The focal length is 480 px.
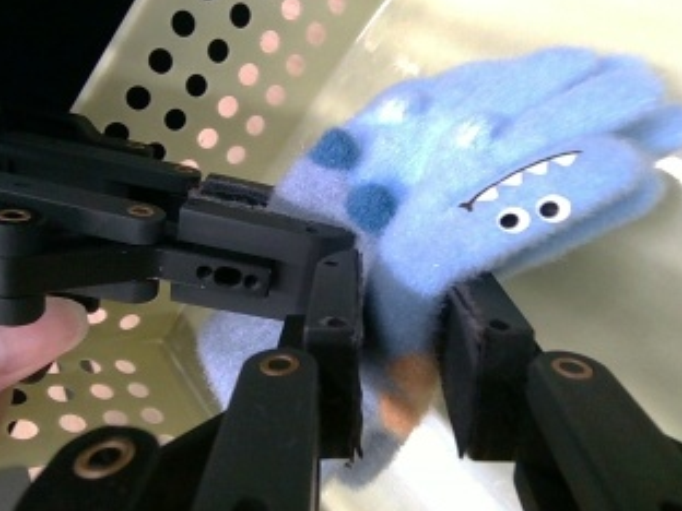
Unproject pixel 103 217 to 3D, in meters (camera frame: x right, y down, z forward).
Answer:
(-0.046, -0.007, 0.092)

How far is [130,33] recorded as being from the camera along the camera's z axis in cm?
15.5

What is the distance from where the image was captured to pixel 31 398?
17.2cm

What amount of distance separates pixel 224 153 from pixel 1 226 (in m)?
0.125

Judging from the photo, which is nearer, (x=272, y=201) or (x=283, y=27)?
(x=272, y=201)

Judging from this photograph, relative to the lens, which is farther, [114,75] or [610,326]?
[114,75]

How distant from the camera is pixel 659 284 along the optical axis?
0.420 feet

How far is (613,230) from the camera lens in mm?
137

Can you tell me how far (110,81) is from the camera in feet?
0.524

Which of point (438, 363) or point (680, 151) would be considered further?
point (680, 151)

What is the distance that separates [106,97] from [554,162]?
0.146 meters

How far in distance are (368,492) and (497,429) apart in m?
0.102

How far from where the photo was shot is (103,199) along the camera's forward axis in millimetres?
98

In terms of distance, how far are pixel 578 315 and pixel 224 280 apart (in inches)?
3.98

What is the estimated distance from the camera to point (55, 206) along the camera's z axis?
3.58 inches

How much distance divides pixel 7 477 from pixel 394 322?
0.471ft

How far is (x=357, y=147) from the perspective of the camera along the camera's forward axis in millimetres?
123

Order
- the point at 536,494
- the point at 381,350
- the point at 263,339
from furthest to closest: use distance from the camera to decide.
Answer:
1. the point at 263,339
2. the point at 381,350
3. the point at 536,494

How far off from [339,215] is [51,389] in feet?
0.449

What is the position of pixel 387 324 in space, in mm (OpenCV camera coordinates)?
(9, 13, 88)

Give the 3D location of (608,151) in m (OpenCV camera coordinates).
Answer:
(0.047, -0.018, 0.082)

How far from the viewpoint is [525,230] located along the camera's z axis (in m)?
0.084

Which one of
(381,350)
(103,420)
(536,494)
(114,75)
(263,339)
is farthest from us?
(103,420)
